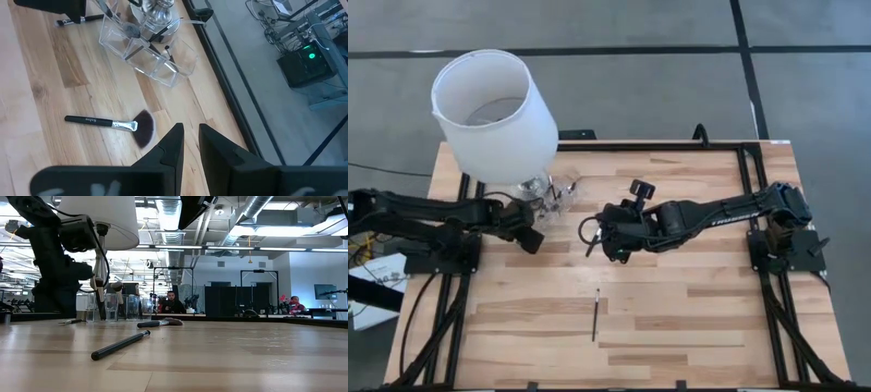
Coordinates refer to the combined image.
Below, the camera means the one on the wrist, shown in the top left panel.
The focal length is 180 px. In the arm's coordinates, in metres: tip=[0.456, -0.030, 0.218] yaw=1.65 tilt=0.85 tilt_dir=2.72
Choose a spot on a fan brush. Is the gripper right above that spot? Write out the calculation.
Fan brush: at (112, 124)
Going straight down, the gripper lands at: (114, 151)
Offset right in the picture ≈ -0.012 m
Offset up in the picture ≈ 0.044 m
Picture right, in the arm's axes = (cos(yaw), sin(yaw)) = (cos(1.65), sin(1.65)) = (-0.079, 0.997)
Picture up, in the arm's axes = (-sin(yaw), cos(yaw)) = (-0.997, -0.079)
Move = offset right · picture right + offset up · picture up = -0.012 · (-0.079, 0.997) + 0.044 · (-0.997, -0.079) = (-0.043, -0.015) m
Target = tip + move = (0.456, -0.030) + (-0.043, -0.015) = (0.413, -0.045) m
Distance to move = √((-0.043)² + (-0.015)²) = 0.046 m
Lined up (within 0.02 m)? 0.046 ≥ 0.02, so no
